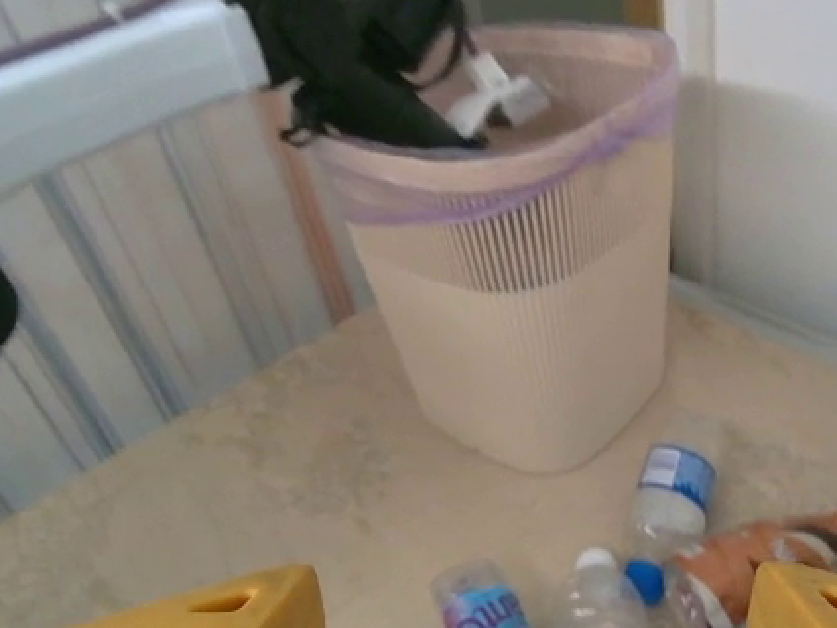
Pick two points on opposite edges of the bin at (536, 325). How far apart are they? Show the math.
Real size: about 25.4 cm
Edge pixels: (351, 238), (667, 253)
Size in pixels = sqrt((667 - 351)^2 + (253 - 238)^2) = 316 px
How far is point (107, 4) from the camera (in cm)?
68.3
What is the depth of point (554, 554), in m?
0.59
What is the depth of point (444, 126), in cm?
56.2
